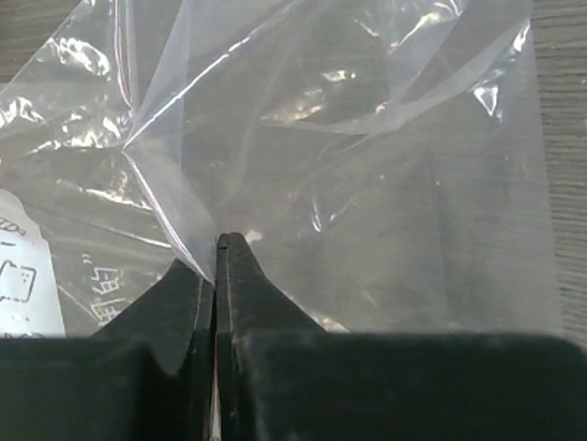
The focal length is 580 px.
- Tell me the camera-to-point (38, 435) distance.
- approximately 3.1 cm
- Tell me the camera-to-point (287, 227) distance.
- approximately 22.1 cm
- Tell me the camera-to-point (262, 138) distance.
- approximately 21.7 cm
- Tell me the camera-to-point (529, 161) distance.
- approximately 22.1 cm
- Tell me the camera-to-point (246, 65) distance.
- approximately 22.0 cm
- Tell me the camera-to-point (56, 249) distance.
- approximately 15.8 cm
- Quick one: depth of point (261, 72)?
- approximately 22.2 cm
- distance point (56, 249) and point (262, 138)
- approximately 9.0 cm
